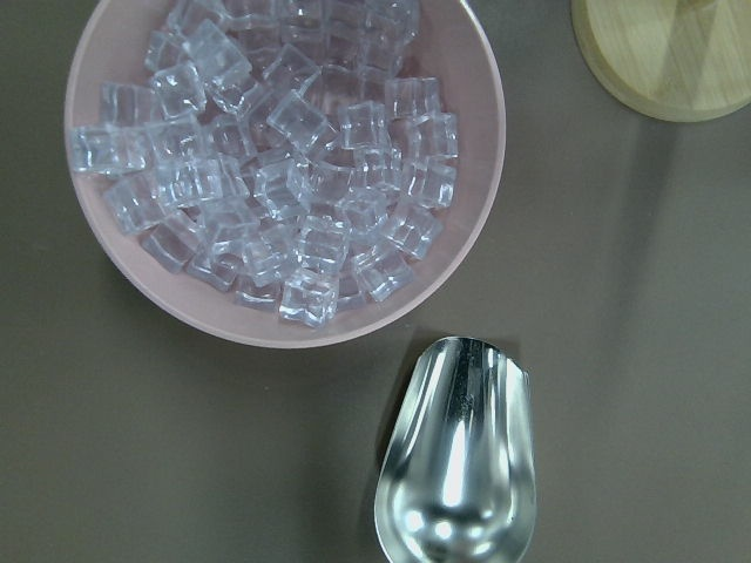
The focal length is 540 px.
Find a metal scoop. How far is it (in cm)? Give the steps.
Location: (454, 493)
Endpoints: (387, 450), (532, 450)
Size in the image = 532 - 387 = 145 px
Real size ≈ 9.0 cm
Distance = focal length · real size / size in the image = 540 · 9.0 / 145 = 33.5 cm
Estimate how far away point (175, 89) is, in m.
0.269
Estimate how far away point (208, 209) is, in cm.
27.7
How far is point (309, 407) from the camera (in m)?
0.356
